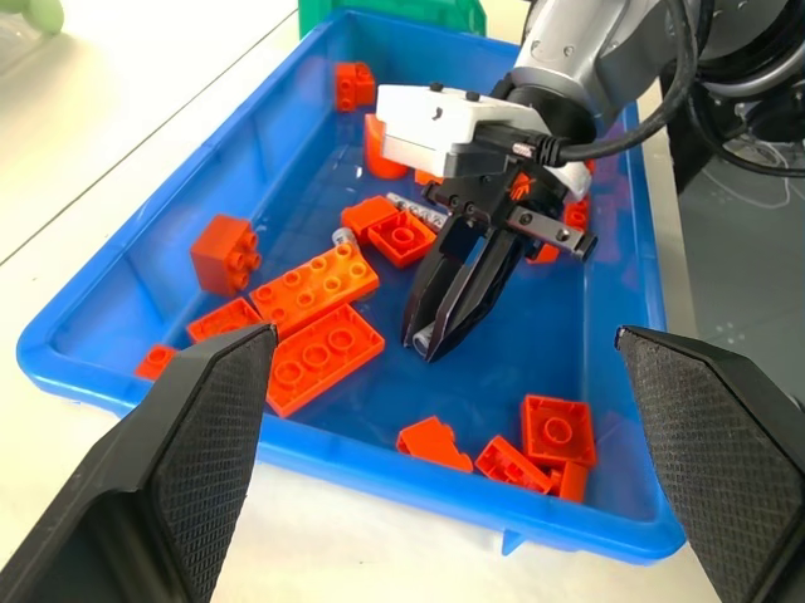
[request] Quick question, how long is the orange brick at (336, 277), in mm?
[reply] 57 millimeters
